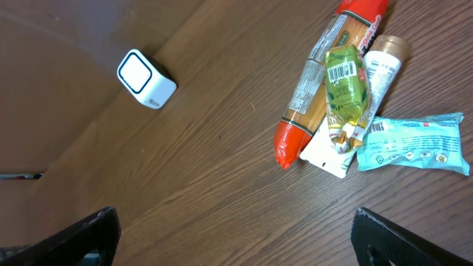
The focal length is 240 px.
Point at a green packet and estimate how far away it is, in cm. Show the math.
Pixel: (347, 85)
Opposite edges: (344, 47), (351, 149)
Apparent span = sqrt((351 - 344)^2 + (149 - 47)^2) = 102 px
Real span: about 13.5 cm
Depth = focal length * real span / apparent span = 240 * 13.5 / 102 = 31.8 cm
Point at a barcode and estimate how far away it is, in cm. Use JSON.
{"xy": [341, 71], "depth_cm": 31.0}
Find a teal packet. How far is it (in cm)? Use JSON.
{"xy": [416, 142], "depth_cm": 30.1}
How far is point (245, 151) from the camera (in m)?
0.468
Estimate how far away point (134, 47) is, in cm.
63.5
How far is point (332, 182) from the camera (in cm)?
37.8
